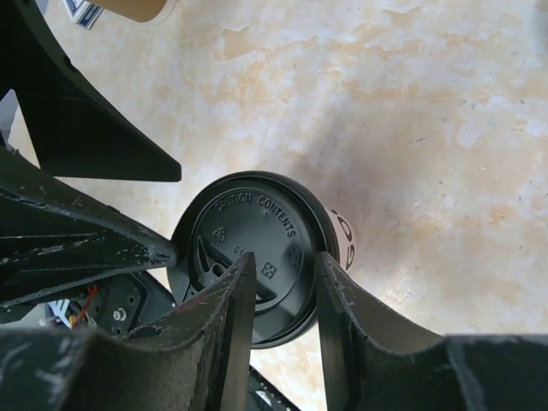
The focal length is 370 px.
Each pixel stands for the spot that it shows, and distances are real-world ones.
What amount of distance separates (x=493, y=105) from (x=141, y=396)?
0.26 meters

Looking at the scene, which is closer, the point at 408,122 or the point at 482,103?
the point at 482,103

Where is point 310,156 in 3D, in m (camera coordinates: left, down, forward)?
(-0.030, -0.040, 0.299)

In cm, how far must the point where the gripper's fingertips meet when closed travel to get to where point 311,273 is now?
2.0

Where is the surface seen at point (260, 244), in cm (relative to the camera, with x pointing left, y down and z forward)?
(0.6, 1.8, 17.5)

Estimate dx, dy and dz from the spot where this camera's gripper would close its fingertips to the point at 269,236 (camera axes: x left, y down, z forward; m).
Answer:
(0.007, -0.007, 0.025)

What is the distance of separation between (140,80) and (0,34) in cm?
24.2

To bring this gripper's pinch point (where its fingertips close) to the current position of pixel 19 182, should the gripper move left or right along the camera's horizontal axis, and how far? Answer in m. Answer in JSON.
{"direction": "left", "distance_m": 0.093}

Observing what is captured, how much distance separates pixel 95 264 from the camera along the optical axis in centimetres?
17.1

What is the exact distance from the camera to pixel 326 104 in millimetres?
293

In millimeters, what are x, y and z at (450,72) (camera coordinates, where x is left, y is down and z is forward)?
(-121, -91, 245)

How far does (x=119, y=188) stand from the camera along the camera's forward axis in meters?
0.42

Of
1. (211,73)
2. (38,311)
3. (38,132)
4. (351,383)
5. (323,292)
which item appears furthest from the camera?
(38,311)

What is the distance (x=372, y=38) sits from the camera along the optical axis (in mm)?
274

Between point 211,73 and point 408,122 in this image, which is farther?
point 211,73

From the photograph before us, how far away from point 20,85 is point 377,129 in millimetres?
217

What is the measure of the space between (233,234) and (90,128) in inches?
3.87

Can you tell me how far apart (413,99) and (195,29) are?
0.23m

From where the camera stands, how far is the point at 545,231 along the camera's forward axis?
0.21 metres

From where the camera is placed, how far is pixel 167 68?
385 millimetres

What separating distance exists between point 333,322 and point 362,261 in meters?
0.19

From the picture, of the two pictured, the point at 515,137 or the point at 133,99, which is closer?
the point at 515,137

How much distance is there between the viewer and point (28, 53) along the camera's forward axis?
0.18 meters

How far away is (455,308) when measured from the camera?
240 mm

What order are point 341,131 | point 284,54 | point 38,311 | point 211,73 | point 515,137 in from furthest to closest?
point 38,311 > point 211,73 > point 284,54 > point 341,131 > point 515,137

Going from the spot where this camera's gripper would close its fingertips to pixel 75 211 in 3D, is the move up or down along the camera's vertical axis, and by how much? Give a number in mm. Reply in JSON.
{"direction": "up", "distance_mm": 19}

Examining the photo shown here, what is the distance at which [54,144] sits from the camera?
20.7 centimetres
